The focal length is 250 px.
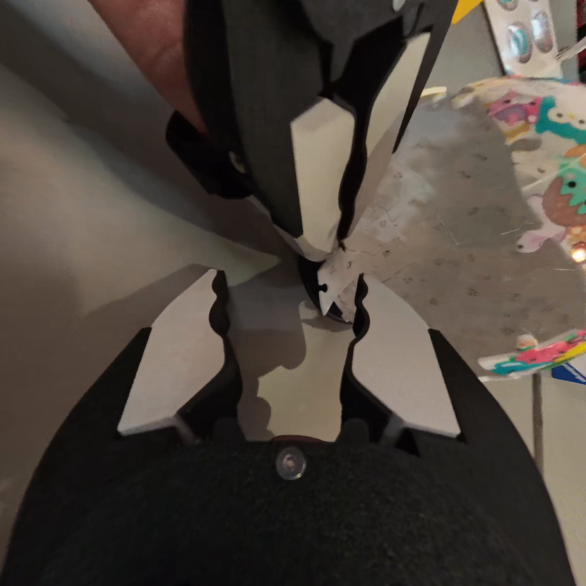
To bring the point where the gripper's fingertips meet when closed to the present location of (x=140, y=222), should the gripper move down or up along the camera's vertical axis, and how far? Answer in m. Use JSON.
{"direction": "up", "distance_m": 0.025}

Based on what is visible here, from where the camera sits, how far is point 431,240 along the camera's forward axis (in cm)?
9.8

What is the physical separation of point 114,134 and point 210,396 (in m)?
0.137

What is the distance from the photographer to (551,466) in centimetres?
31.9

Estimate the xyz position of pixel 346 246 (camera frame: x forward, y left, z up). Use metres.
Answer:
(0.157, -0.034, 0.030)

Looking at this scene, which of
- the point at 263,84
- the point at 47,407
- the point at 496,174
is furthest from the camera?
the point at 47,407

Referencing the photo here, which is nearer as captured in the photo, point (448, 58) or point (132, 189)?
point (132, 189)

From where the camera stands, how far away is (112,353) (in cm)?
11.9

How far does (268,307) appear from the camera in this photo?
0.155m

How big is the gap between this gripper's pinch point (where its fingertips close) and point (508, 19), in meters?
0.424

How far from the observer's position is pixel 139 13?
53 millimetres

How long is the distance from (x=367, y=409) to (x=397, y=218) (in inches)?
3.49

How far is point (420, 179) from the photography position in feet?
0.306

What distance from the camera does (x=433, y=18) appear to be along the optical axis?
0.072 m

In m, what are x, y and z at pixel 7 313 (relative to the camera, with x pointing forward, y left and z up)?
(0.103, 0.120, -0.009)

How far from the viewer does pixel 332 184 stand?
8.7cm

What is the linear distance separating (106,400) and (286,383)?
0.360 ft

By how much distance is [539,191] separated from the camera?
0.061 m

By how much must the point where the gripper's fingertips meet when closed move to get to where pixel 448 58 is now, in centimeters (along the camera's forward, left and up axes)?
(10.5, -15.7, 22.6)

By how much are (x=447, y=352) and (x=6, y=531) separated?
0.187 metres

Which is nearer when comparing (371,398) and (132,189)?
(371,398)

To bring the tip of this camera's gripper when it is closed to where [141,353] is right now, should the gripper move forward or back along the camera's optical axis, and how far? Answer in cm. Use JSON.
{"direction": "back", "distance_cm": 6.6}

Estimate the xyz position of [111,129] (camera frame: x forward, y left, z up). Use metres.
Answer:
(0.121, 0.089, 0.081)

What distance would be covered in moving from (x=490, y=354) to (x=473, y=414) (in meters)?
0.039

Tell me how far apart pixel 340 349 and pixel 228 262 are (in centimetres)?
10.0

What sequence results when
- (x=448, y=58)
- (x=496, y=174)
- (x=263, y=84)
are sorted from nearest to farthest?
(x=263, y=84) < (x=496, y=174) < (x=448, y=58)

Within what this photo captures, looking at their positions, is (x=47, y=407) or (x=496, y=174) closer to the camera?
(x=496, y=174)
